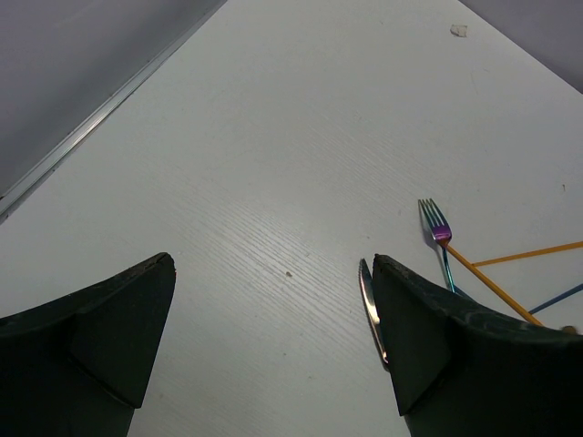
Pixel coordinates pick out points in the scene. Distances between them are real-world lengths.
The Euclidean distance from the point at (495, 141) to the point at (210, 335) measures 43.8 cm.
The photo places the point at (210, 335) at a depth of 34.4 cm.
The Euclidean distance from the point at (109, 271) to the point at (225, 92) measures 23.3 cm.
The point at (109, 271) sits 34.0 cm from the camera.
